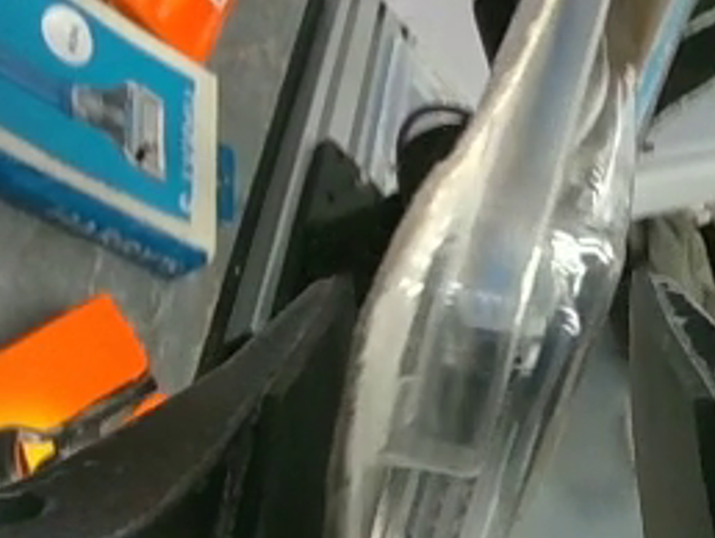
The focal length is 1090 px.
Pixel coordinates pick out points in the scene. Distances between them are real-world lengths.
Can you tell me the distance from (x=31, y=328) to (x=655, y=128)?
12.93 inches

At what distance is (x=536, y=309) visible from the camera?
0.450 feet

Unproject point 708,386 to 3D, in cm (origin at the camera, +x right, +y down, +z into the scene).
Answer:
(3.2, 1.1, 9.6)

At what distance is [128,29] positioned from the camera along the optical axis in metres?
0.55

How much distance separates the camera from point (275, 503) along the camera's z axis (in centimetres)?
9.6

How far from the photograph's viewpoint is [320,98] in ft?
2.44

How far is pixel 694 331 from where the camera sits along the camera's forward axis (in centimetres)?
11.2

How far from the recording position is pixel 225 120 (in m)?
0.65

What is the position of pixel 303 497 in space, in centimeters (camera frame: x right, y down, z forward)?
(-0.5, 2.2, 11.0)

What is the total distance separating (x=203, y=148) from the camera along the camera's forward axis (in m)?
0.57

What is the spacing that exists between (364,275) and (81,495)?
1.785ft

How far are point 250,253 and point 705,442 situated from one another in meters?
0.55

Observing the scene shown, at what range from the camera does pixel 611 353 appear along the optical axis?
3.283 feet

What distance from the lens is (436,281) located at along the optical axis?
136mm

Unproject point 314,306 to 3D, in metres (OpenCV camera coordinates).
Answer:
(-0.005, 0.004, 0.127)
